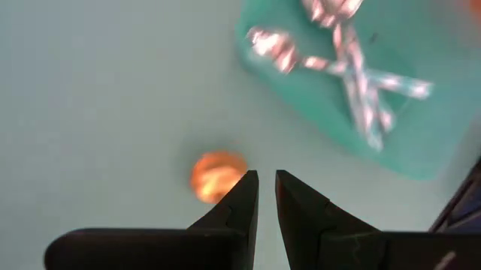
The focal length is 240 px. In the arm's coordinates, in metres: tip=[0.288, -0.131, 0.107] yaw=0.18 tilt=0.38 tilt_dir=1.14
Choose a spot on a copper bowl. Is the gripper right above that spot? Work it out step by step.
Copper bowl: pixel (216, 174)
Spot straight below the gripper: (225, 153)
Error right in the image: about -0.009 m
Error up in the image: about -0.017 m
Image right, in the arm's axes = (cos(yaw), sin(yaw)) = (cos(0.18), sin(0.18)) = (0.984, 0.179)
Image up, in the arm's axes = (-sin(yaw), cos(yaw)) = (-0.179, 0.984)
Move = error right * image right + error up * image up = -0.009 * (0.984, 0.179) + (-0.017) * (-0.179, 0.984) = (-0.006, -0.018) m
Goal = tip + move = (0.288, -0.131) + (-0.006, -0.018) = (0.282, -0.149) m
Distance to move = sqrt((-0.006)^2 + (-0.018)^2) = 0.019 m
Lined up (within 0.02 m)? 0.019 < 0.02, so yes
